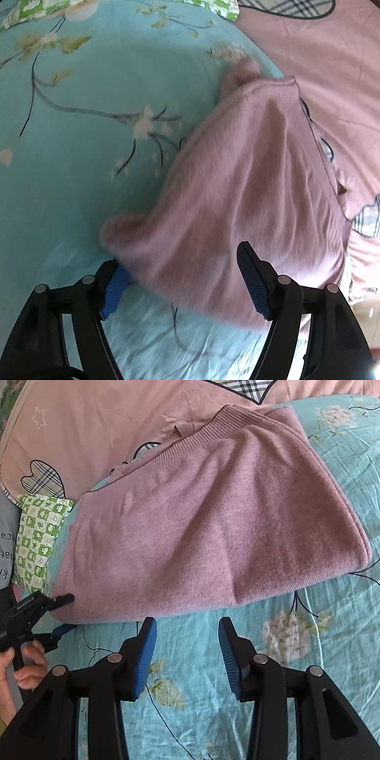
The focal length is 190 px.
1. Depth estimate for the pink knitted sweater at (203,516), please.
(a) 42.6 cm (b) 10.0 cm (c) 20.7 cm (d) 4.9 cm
(c) 20.7 cm
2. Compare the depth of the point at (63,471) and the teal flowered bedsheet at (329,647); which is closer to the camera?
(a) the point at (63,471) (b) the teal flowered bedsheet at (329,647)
(b) the teal flowered bedsheet at (329,647)
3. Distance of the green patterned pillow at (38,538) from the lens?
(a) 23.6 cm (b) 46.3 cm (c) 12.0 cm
(b) 46.3 cm
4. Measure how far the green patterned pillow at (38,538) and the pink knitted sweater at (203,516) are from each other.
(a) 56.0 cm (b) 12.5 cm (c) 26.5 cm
(a) 56.0 cm
